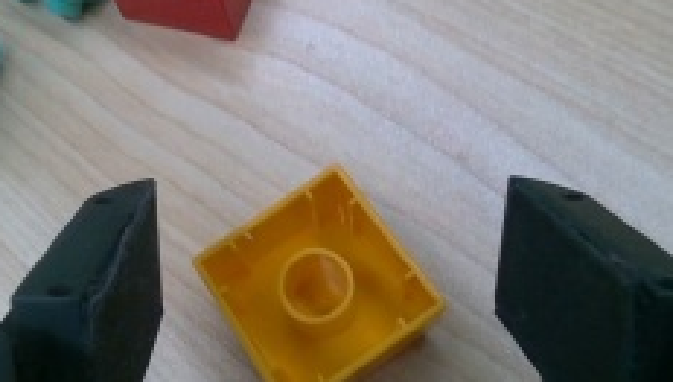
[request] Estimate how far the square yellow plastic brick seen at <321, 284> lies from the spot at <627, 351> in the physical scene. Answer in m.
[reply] 0.054 m
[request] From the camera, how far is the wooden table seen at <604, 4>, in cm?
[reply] 15.2 cm
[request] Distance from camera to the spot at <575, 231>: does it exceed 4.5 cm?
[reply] Yes
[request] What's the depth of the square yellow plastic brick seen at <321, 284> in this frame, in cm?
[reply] 11.4 cm
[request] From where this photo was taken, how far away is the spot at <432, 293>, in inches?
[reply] 4.1 in
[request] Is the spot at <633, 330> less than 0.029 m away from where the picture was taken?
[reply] No
